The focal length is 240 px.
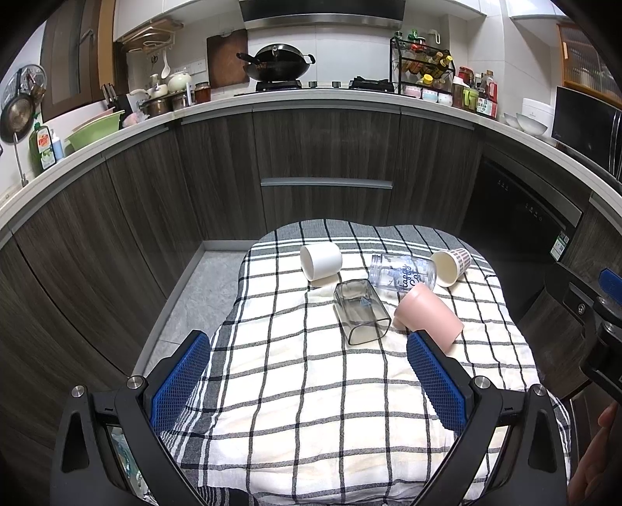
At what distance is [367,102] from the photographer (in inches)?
29.87

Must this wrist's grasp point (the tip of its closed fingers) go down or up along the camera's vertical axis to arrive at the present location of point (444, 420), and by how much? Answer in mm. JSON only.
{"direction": "down", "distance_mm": 23}

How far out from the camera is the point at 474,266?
48.2 cm

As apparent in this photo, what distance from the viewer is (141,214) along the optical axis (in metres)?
0.743

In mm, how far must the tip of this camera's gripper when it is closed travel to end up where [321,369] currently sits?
232

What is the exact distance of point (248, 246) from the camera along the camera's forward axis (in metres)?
1.287

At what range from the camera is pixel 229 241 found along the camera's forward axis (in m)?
1.275

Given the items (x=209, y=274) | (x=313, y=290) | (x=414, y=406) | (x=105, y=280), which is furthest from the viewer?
(x=209, y=274)

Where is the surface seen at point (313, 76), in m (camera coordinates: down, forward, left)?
(-1.129, 1.107, -0.036)

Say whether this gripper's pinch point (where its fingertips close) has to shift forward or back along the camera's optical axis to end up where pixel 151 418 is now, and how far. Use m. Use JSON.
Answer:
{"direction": "back", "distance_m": 0.078}

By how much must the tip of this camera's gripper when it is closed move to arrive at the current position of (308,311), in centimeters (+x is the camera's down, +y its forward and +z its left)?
(4.7, 28.1, 0.0)

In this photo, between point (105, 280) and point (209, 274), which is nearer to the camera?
point (105, 280)

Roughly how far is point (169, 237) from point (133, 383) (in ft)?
3.513

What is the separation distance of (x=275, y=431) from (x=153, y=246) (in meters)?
0.881

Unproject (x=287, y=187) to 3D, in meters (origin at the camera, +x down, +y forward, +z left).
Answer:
(-0.349, 1.043, 0.095)

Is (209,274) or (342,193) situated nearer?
(342,193)

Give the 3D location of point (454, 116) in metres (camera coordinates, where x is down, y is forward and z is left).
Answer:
(-0.613, 0.709, -0.607)

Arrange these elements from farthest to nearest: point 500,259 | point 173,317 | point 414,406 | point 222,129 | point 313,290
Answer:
point 173,317, point 222,129, point 500,259, point 313,290, point 414,406

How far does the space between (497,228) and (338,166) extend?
0.728m

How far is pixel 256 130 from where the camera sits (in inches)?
34.31

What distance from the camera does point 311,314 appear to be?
40.7cm

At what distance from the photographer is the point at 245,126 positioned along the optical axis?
86.0cm

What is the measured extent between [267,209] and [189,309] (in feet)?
2.017

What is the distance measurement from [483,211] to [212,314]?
130.1 cm

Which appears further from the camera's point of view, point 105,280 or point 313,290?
point 105,280

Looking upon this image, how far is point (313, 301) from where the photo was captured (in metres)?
0.425

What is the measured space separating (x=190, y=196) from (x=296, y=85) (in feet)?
2.512
